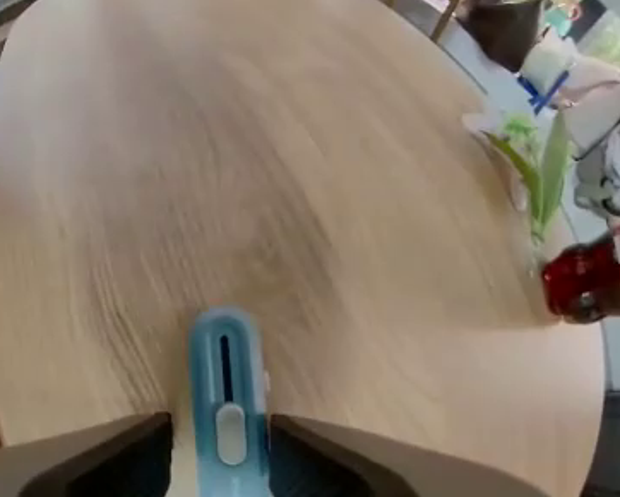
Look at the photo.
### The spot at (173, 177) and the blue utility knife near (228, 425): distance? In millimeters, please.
129 millimeters

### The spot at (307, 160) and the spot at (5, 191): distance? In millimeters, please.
200 millimeters

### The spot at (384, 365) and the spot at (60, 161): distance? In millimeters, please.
227 millimeters

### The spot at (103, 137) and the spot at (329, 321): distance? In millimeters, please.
176 millimeters

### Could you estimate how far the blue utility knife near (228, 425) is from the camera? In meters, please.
0.081 meters

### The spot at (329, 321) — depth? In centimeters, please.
12.8 centimeters

